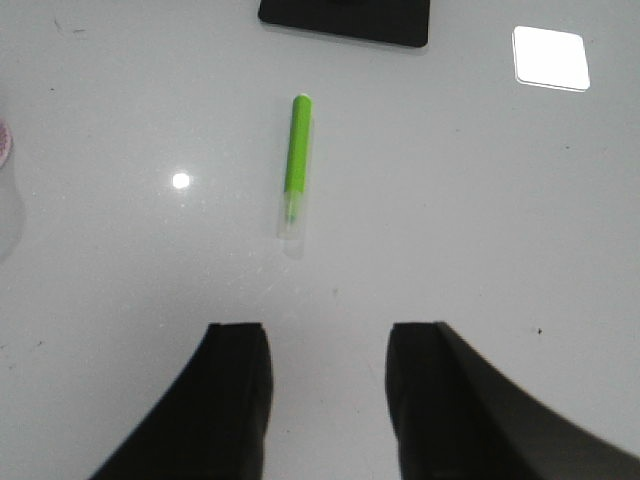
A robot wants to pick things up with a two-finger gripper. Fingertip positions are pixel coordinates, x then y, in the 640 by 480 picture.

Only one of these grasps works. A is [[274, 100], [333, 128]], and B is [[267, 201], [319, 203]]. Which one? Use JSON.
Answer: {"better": "A", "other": "slips"}

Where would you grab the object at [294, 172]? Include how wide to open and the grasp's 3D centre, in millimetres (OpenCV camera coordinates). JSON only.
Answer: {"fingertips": [[275, 148], [320, 152]], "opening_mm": 37, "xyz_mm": [-16, -65, 406]}

